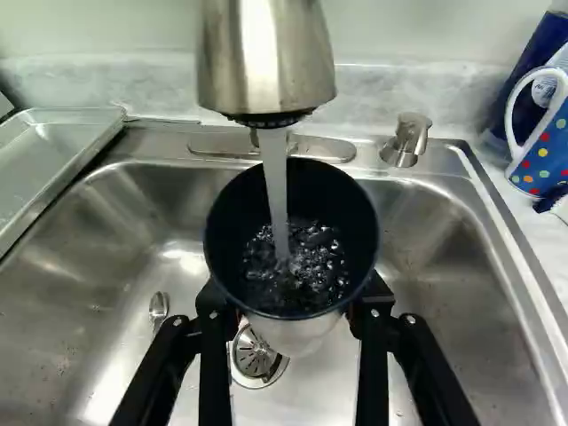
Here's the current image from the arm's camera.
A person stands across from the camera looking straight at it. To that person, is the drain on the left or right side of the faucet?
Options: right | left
right
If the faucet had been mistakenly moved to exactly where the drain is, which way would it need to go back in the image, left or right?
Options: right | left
right
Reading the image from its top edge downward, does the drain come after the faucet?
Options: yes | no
yes
